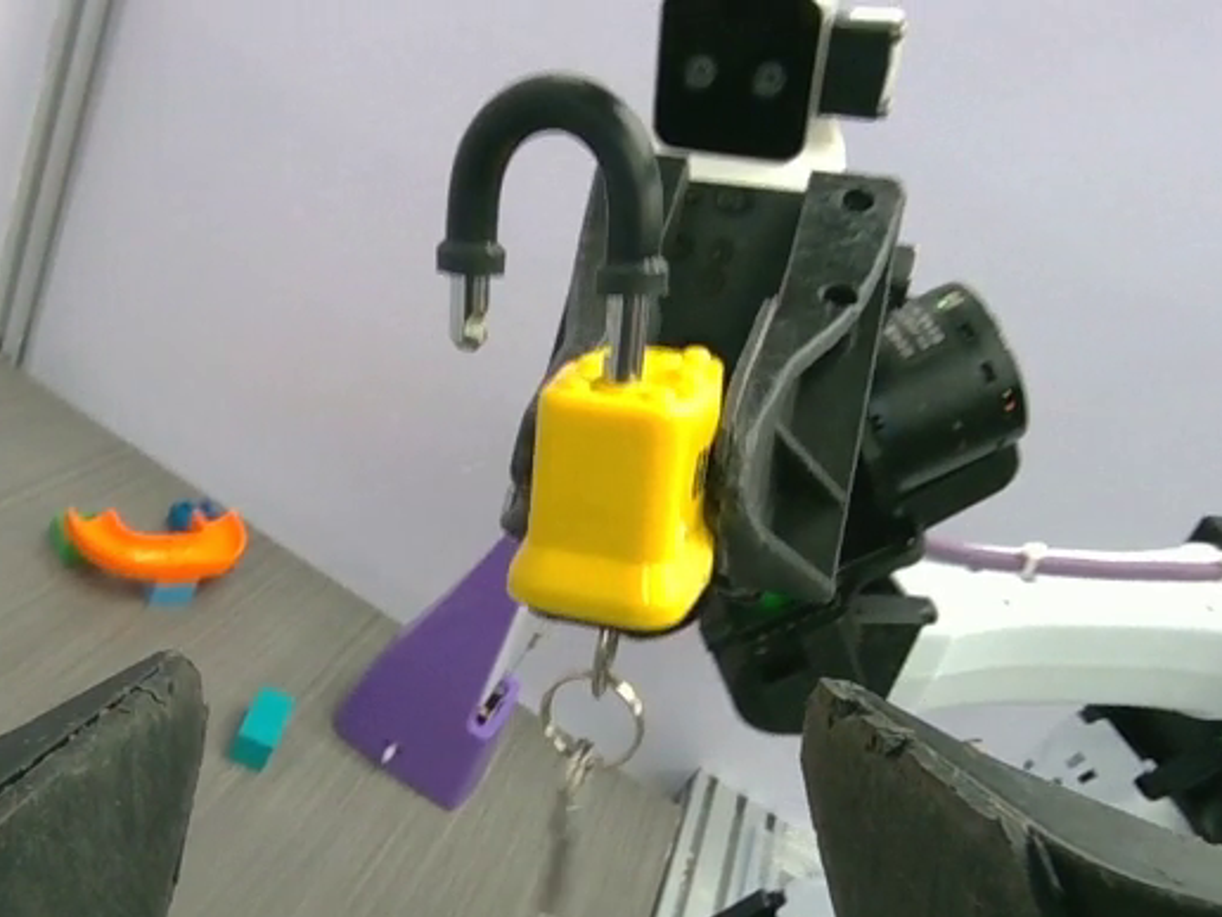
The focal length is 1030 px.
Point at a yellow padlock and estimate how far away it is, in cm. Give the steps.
Pixel: (614, 562)
Opposite edges: (609, 625), (622, 381)
Apparent size = sqrt((622 - 609)^2 + (625 - 381)^2) = 244 px
Actual size: about 3.5 cm
Depth = focal length * actual size / apparent size = 1030 * 3.5 / 244 = 14.8 cm
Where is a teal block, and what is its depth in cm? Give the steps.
Pixel: (259, 733)
Opposite edges: (245, 766), (279, 691)
Apparent size = sqrt((279 - 245)^2 + (766 - 691)^2) = 82 px
Actual size: about 5.4 cm
Depth = focal length * actual size / apparent size = 1030 * 5.4 / 82 = 67.8 cm
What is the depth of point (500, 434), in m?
0.823
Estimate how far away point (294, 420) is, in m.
0.875
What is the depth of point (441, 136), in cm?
75.1
